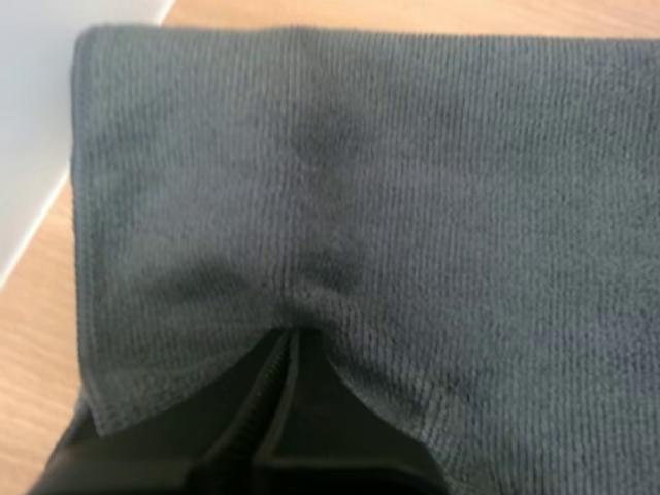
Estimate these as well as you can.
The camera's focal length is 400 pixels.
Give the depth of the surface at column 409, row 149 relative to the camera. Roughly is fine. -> approximately 170 millimetres
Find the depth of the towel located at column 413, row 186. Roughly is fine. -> approximately 167 millimetres
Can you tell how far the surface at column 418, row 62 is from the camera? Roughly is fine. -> approximately 172 millimetres
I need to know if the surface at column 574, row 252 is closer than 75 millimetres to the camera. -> no
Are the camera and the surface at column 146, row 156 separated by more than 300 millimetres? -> no
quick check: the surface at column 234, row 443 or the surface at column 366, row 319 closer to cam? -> the surface at column 234, row 443
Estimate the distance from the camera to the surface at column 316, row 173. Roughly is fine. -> approximately 164 millimetres
